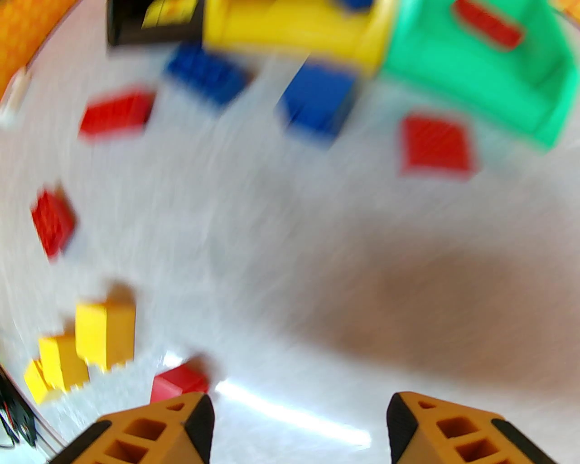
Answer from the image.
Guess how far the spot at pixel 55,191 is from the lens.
Approximately 8.4 in.

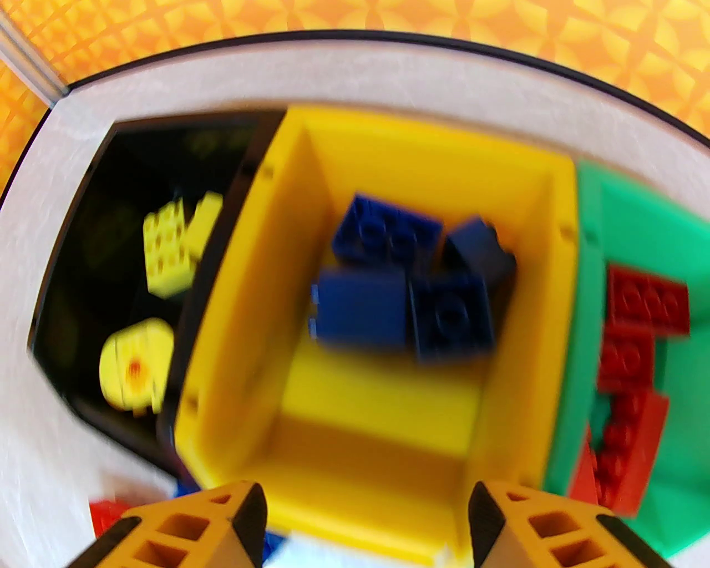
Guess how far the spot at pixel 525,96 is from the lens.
Approximately 8.6 in.

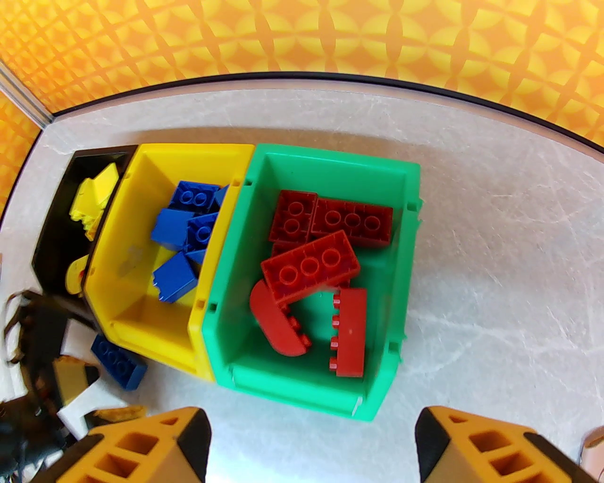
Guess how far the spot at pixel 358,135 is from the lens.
Approximately 12.1 in.

